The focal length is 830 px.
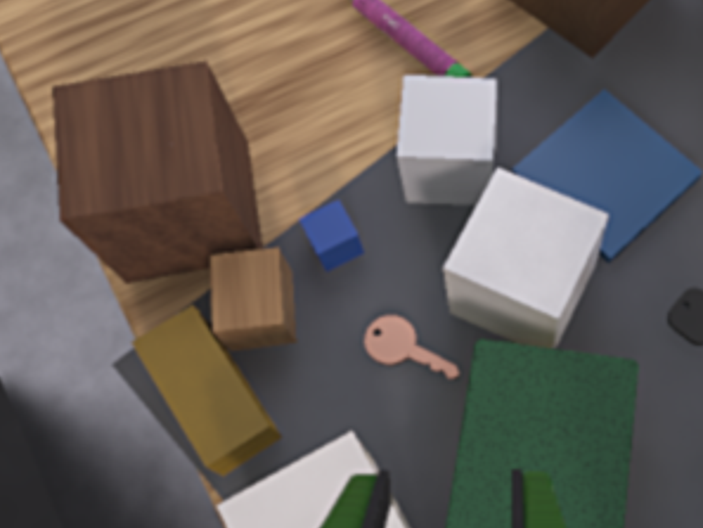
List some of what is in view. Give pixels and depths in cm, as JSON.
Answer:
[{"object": "key", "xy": [401, 346], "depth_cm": 36.7}, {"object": "cube", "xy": [297, 512], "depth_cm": 29.5}, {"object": "block", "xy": [524, 261], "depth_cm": 32.4}, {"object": "sponge", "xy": [555, 434], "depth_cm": 30.5}]

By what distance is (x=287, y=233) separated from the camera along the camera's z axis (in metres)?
0.40

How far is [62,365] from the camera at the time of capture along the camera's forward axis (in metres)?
1.25

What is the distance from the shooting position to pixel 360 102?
1.405 feet

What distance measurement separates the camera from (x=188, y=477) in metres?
1.15

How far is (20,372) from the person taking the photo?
125.1 cm

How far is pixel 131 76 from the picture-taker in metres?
0.37

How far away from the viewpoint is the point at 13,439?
117.1cm
